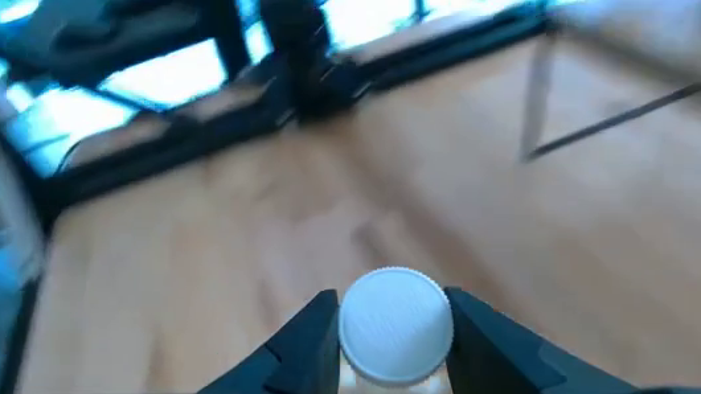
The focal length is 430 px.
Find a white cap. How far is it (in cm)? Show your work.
Location: (397, 327)
Opposite edges: (396, 267), (396, 386)
Apparent size = 386 - 267 = 119 px
Physical size: about 2.6 cm
Distance from the camera = focal length * physical size / apparent size = 430 * 2.6 / 119 = 9.4 cm
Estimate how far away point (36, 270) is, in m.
0.46
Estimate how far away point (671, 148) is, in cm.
41.2
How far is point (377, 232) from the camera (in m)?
0.41
